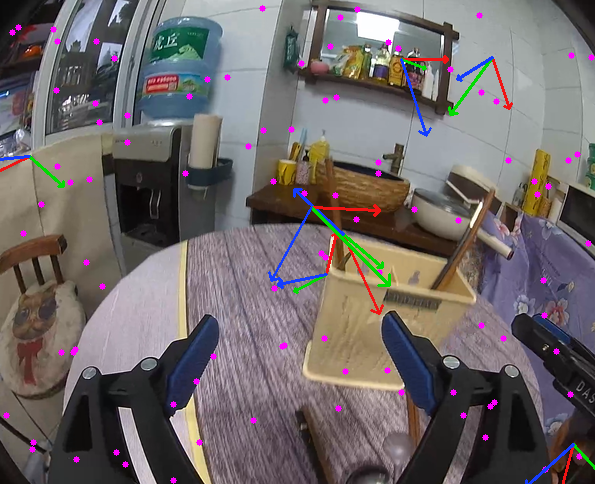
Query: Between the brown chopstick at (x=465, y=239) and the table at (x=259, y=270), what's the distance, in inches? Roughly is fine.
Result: 13
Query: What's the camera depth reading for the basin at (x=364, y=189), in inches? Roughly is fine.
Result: 29
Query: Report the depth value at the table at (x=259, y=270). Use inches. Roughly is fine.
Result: 17
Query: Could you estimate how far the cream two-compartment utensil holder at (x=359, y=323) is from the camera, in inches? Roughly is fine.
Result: 7
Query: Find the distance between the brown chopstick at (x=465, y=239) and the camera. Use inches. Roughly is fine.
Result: 8
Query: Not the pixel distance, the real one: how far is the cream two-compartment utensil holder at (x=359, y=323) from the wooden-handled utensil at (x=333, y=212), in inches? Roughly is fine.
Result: 4
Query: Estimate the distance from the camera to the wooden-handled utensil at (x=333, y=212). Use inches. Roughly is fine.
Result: 9
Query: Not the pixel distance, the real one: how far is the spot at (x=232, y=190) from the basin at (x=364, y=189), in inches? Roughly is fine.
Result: 19
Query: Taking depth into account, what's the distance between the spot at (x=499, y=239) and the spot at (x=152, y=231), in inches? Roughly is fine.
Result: 49
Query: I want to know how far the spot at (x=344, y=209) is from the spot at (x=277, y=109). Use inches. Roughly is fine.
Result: 20
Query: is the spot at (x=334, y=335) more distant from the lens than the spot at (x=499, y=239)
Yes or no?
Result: no
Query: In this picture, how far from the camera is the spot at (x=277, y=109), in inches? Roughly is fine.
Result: 35
